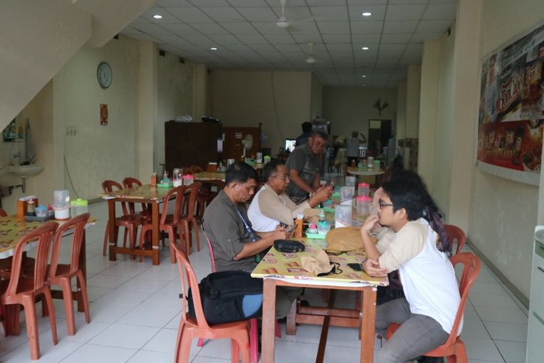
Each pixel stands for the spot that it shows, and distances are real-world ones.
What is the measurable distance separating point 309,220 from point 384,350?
146cm

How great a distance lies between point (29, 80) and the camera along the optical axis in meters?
5.35

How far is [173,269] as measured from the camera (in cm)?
513

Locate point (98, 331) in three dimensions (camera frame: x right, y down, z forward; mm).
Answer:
(-1244, 1073, 3529)

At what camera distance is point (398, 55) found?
38.0 ft

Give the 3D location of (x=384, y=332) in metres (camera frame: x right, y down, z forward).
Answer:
(0.62, 0.83, 2.71)

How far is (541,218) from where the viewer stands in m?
2.75

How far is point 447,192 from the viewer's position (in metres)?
7.17

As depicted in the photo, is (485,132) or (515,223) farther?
(485,132)

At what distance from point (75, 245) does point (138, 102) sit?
7.56 metres

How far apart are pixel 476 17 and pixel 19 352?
611cm

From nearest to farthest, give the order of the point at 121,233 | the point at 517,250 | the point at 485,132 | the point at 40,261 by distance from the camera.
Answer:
the point at 40,261 → the point at 517,250 → the point at 485,132 → the point at 121,233

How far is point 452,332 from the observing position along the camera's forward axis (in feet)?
7.79

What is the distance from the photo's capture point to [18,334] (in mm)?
3424

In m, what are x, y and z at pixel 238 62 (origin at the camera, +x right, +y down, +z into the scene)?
(-0.89, -3.13, 13.00)

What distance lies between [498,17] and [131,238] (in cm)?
476

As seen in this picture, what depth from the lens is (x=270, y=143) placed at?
14602 mm

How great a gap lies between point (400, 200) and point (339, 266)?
480mm

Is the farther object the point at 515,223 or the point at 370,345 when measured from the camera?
the point at 515,223

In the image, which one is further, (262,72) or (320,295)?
(262,72)

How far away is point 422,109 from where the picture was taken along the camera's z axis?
10.2 m

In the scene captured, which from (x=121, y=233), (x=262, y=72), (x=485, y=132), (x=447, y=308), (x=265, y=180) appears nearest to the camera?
(x=447, y=308)

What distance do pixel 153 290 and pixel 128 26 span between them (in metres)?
6.13
